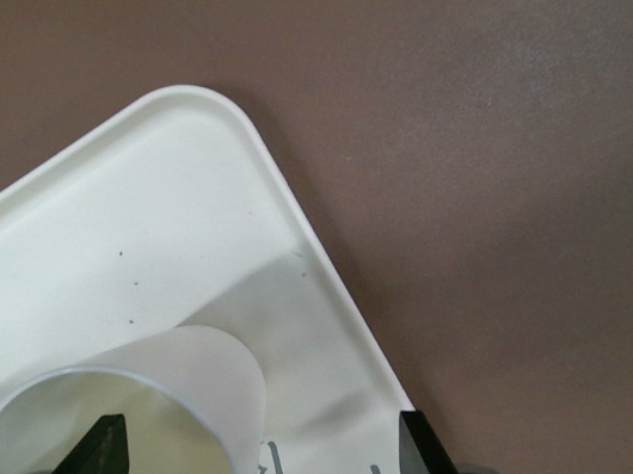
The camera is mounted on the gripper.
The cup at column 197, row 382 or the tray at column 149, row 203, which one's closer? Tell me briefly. The cup is in front.
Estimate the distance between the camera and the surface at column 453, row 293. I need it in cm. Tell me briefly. The surface at column 453, row 293 sits about 18.9cm away.
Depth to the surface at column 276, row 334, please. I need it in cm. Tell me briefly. I'd estimate 19.2cm.
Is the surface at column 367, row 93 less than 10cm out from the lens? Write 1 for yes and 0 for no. 0
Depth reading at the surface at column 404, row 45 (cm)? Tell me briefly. 18.5cm.
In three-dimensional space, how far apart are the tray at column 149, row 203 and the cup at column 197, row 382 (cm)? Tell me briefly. Best guess: 8.7cm.
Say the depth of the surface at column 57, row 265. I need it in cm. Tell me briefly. Roughly 19.8cm.
